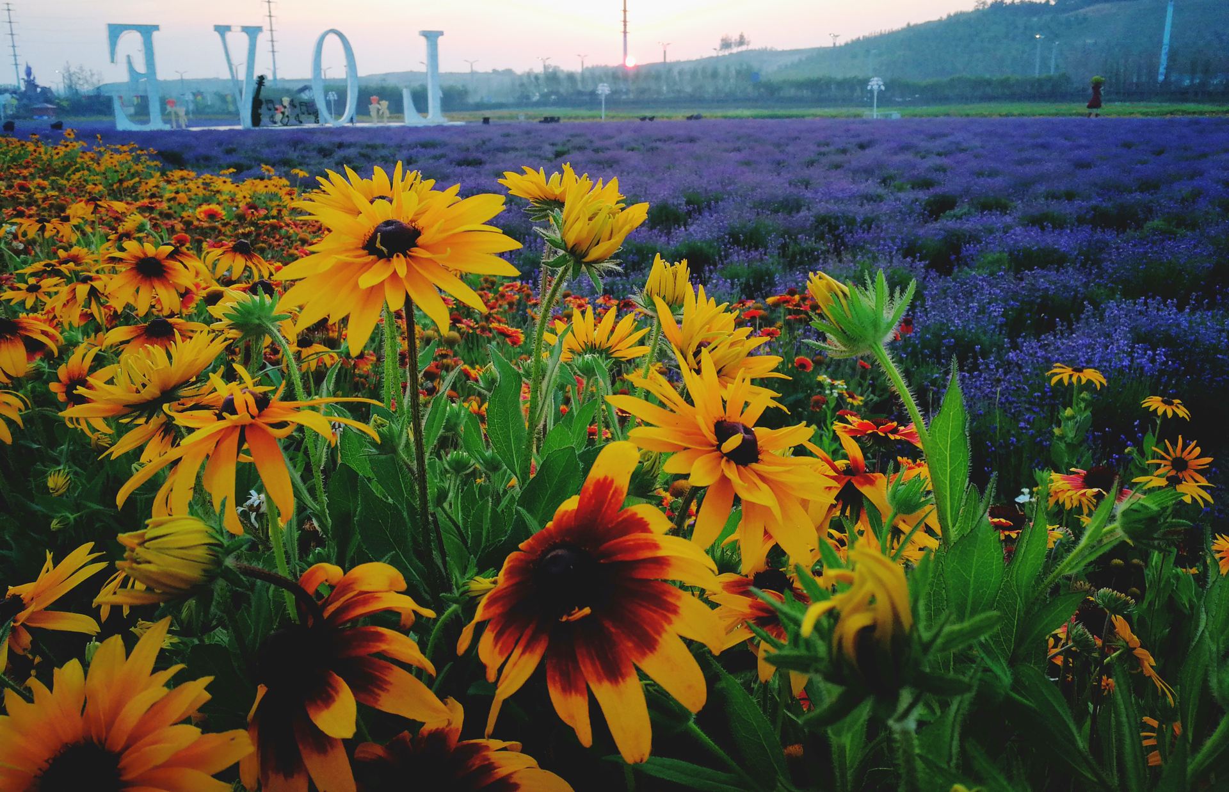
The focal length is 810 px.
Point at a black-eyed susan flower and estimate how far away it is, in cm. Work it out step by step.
Pixel: (600, 610)
Opposite edges: (583, 743), (622, 443)
Size in pixels = √((622 - 583)² + (743 - 443)²) = 303 px
Real size ≈ 10.4 cm
Distance from the camera = focal length · real size / size in pixels = 810 · 10.4 / 303 = 27.8 cm
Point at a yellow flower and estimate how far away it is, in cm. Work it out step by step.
Pixel: (399, 258)
Opposite edges: (283, 298), (497, 229)
Size in pixels = √((497 - 283)² + (298 - 229)²) = 225 px
Real size ≈ 9.5 cm
Distance from the camera = focal length · real size / size in pixels = 810 · 9.5 / 225 = 34.2 cm
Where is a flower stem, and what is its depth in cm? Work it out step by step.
Pixel: (422, 452)
Opposite edges: (407, 298), (441, 593)
Size in pixels = √((441 - 407)² + (593 - 298)²) = 297 px
Real size ≈ 13.2 cm
Distance from the camera = focal length · real size / size in pixels = 810 · 13.2 / 297 = 36.0 cm
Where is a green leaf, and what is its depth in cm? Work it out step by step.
Pixel: (949, 456)
Opposite edges: (948, 540), (952, 364)
Size in pixels = √((952 - 948)² + (540 - 364)²) = 176 px
Real size ≈ 7.0 cm
Distance from the camera = focal length · real size / size in pixels = 810 · 7.0 / 176 = 32.2 cm
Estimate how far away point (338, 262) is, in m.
0.346
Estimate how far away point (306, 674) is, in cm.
27.4
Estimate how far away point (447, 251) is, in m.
0.343
